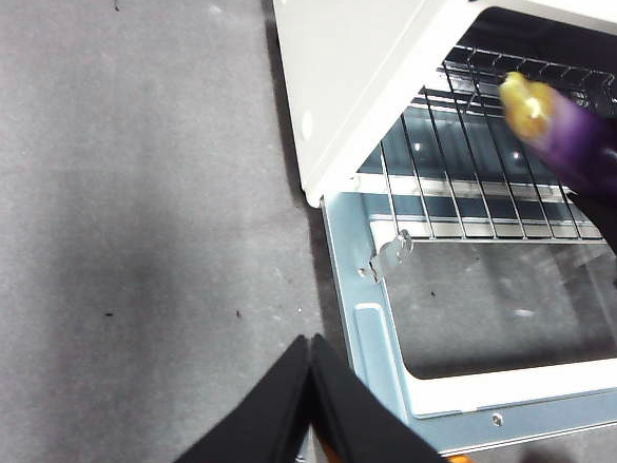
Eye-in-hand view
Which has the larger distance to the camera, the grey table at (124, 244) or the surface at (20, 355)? the grey table at (124, 244)
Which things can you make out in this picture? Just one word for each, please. oven, rack, eggplant, surface, gripper
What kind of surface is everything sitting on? A dark grey, speckled flat surface
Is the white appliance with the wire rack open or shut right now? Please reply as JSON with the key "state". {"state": "open"}
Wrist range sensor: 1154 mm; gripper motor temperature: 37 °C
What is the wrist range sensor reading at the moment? The wrist range sensor reads 1154 mm.
